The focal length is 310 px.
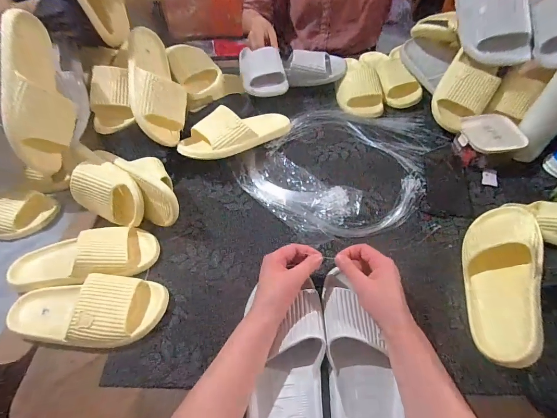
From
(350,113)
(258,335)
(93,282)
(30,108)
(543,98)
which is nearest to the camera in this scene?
(258,335)

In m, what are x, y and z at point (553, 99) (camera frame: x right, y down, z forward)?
(0.511, -0.203, 0.575)

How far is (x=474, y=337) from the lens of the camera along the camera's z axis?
433mm

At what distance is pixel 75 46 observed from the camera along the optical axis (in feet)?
2.116

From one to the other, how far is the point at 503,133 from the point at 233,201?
0.567 metres

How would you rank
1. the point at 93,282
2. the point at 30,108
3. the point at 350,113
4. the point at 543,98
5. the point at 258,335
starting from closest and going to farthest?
the point at 258,335 → the point at 93,282 → the point at 30,108 → the point at 543,98 → the point at 350,113

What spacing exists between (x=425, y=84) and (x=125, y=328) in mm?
825

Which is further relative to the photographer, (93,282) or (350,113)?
(350,113)

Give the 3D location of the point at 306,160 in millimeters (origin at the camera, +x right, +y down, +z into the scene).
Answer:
(62, -108, 687)

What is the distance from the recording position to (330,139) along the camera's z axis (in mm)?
727

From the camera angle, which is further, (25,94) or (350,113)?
(350,113)

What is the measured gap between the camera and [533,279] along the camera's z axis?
42.2 cm

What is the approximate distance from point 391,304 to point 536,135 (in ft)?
1.729

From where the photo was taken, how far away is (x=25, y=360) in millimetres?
459

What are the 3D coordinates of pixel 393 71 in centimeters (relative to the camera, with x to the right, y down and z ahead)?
(29.3, -35.3, 79.1)

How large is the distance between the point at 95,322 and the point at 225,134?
1.305ft

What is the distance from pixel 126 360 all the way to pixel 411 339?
0.391 metres

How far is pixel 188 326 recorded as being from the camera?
478mm

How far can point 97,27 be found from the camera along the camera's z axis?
59.1 centimetres

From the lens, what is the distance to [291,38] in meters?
1.024

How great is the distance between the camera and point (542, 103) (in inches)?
23.21

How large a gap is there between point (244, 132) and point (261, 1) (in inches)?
23.57

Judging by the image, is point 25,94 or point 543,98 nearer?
point 25,94
